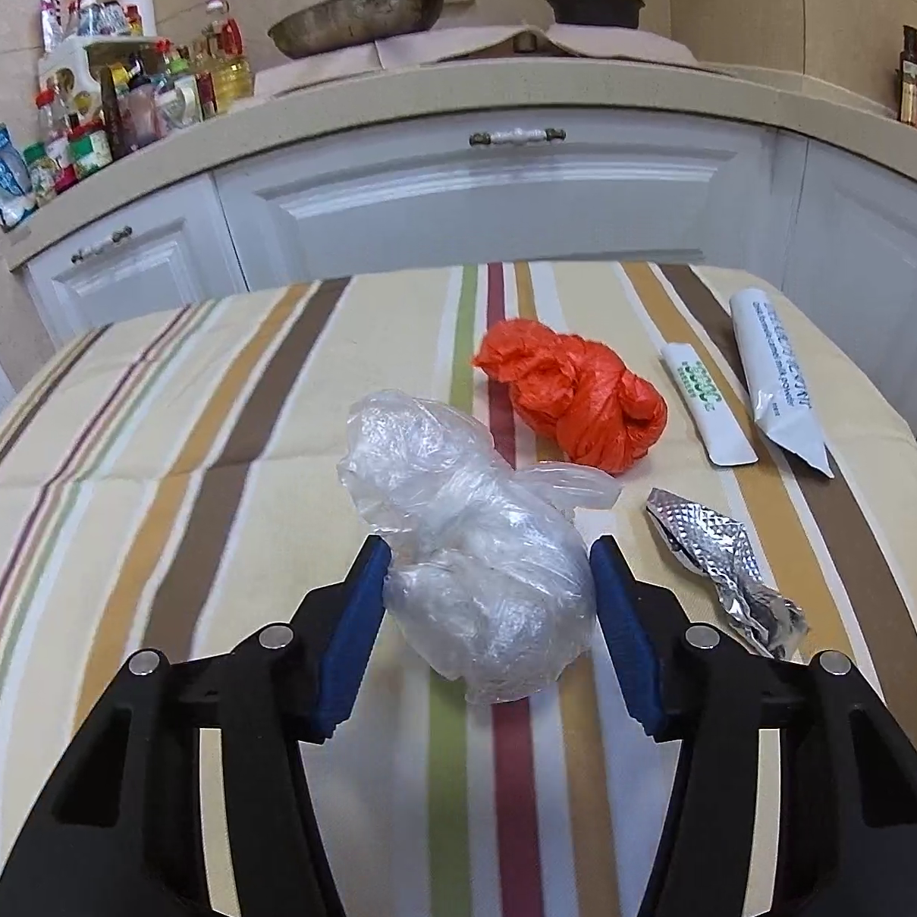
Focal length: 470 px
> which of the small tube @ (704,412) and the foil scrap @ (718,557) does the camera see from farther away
The small tube.
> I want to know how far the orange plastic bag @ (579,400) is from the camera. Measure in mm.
175 mm.
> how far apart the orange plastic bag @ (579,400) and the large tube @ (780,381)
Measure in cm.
11.4 cm.
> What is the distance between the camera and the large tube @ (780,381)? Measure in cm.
20.1 cm.
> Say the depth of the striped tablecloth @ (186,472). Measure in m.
0.211 m.
